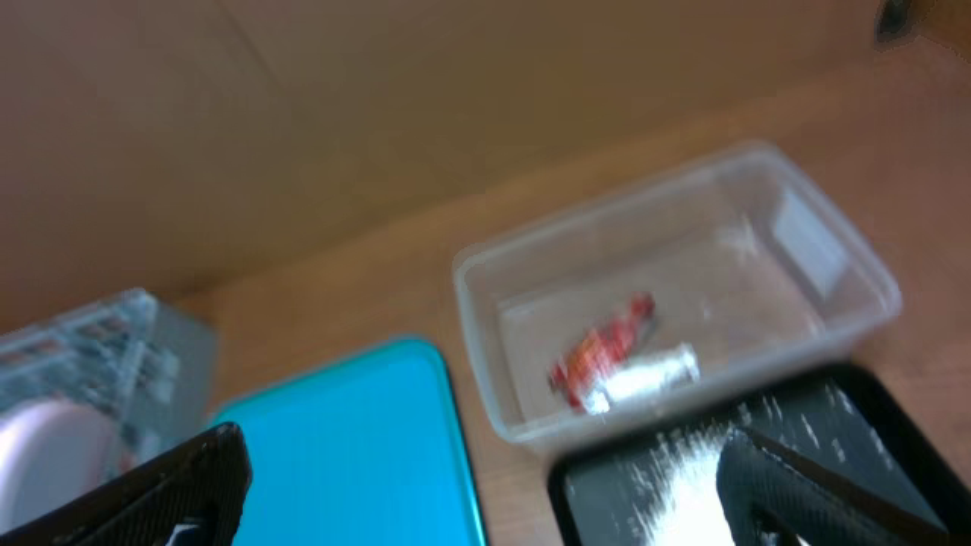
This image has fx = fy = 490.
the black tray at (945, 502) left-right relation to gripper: right
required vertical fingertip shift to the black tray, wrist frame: down: 22.7 cm
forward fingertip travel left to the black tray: 18.2 cm
